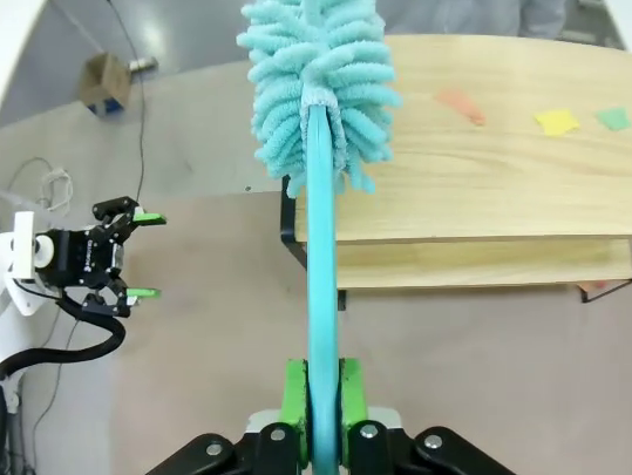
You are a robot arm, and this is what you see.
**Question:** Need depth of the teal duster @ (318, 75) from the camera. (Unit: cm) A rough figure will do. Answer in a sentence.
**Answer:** The teal duster @ (318, 75) has a depth from the camera of 14 centimeters.

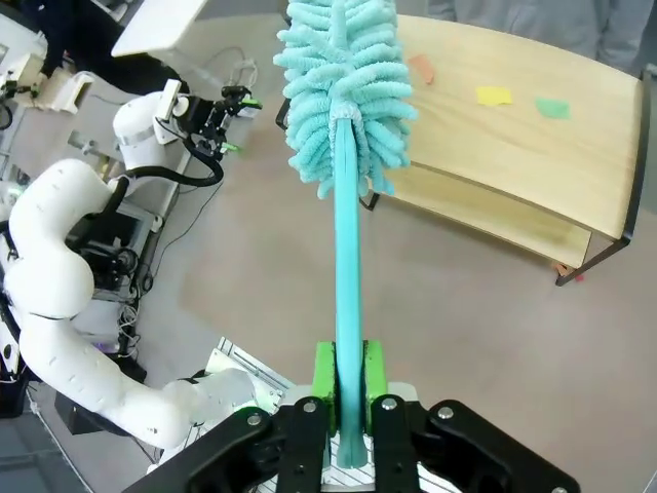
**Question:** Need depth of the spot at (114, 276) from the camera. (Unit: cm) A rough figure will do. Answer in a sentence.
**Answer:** The spot at (114, 276) has a depth from the camera of 203 centimeters.

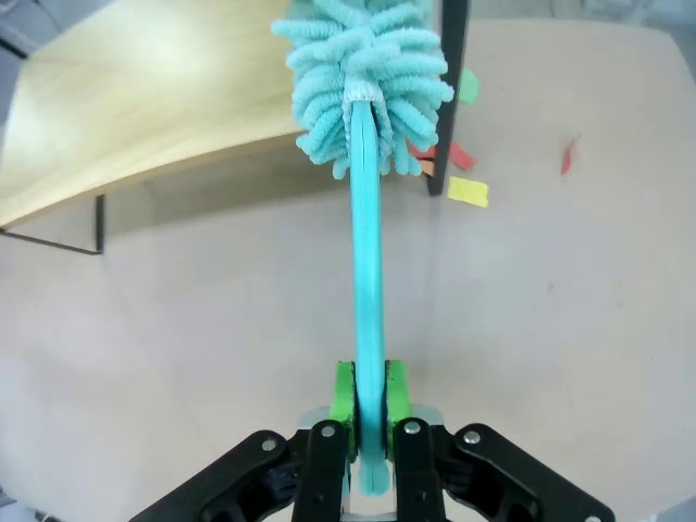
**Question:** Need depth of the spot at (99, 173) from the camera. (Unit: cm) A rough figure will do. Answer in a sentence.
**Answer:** The spot at (99, 173) has a depth from the camera of 24 centimeters.

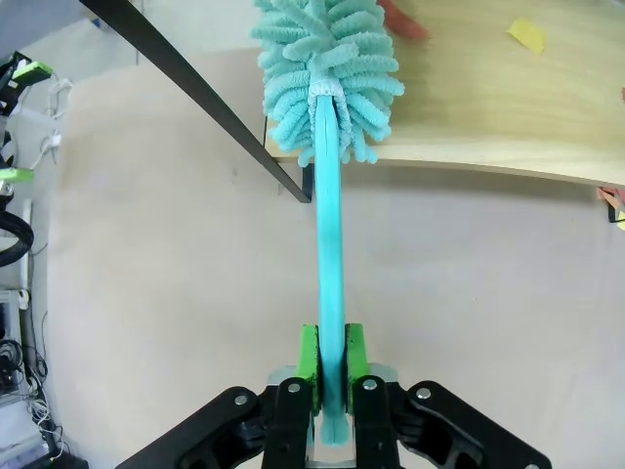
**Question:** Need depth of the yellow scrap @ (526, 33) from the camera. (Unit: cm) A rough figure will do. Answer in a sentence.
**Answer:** The yellow scrap @ (526, 33) has a depth from the camera of 21 centimeters.

